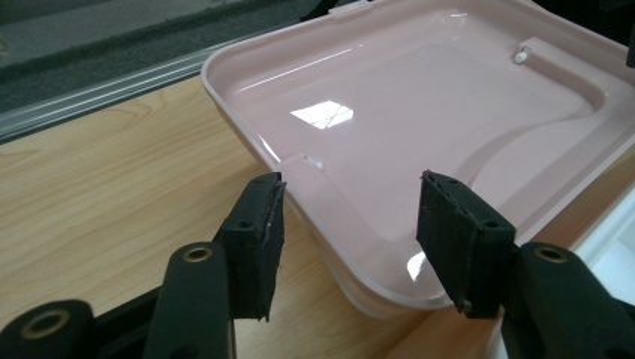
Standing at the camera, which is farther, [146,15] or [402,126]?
[146,15]

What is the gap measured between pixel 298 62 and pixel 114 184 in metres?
0.156

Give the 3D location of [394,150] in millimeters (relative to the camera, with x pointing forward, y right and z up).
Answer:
(167, 39, 15)

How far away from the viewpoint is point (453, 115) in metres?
0.186

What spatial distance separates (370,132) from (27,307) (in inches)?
8.64

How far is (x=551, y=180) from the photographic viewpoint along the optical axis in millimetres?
146

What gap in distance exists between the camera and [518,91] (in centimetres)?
19.8

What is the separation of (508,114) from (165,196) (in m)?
0.228

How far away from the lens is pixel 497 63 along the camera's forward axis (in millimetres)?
215

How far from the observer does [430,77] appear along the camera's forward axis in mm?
205

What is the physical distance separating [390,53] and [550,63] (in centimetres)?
10.0

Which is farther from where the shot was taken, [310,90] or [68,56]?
[68,56]

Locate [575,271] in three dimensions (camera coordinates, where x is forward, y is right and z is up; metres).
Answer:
(0.062, 0.050, -0.018)

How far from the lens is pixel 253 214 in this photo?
78mm

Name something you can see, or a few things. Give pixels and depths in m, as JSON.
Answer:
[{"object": "lid", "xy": [420, 96], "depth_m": 0.194}]

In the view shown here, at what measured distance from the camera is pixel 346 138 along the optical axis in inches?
6.67

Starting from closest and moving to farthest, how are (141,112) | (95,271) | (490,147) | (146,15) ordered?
(490,147) < (95,271) < (141,112) < (146,15)

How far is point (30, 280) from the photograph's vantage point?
0.193 meters
